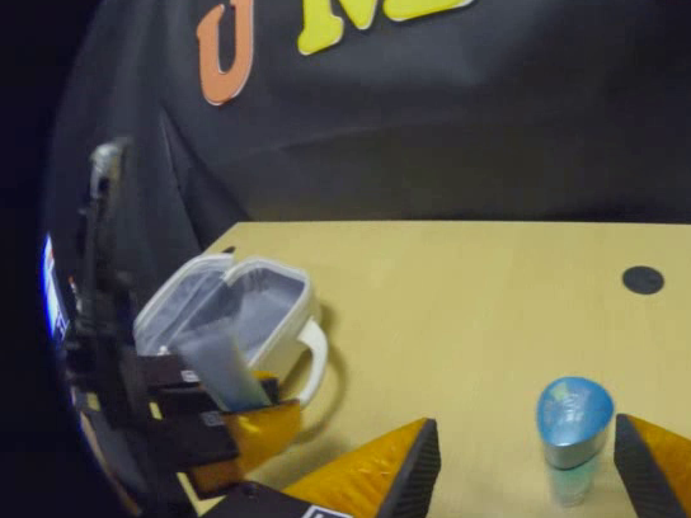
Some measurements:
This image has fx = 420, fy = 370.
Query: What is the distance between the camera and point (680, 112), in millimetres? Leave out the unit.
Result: 335
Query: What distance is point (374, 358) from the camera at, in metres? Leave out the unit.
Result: 0.448
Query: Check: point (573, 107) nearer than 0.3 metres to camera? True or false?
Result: false
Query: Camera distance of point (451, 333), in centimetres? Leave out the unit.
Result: 43.3
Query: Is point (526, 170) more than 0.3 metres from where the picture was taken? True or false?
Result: true
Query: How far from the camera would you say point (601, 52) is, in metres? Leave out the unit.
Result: 0.353
